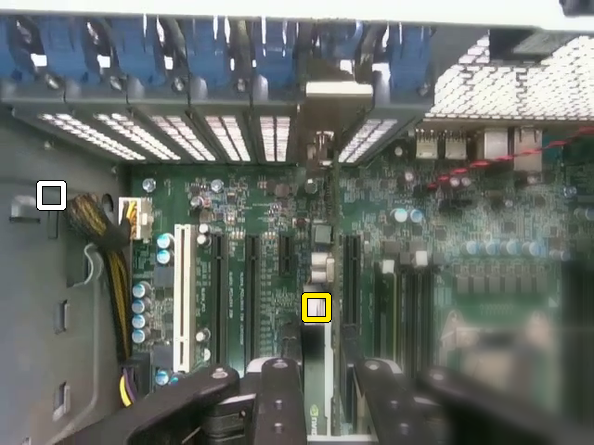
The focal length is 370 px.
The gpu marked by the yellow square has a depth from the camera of 5.6 inches.
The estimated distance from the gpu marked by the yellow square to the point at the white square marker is 4.9 inches.
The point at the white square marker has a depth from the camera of 6.2 inches.
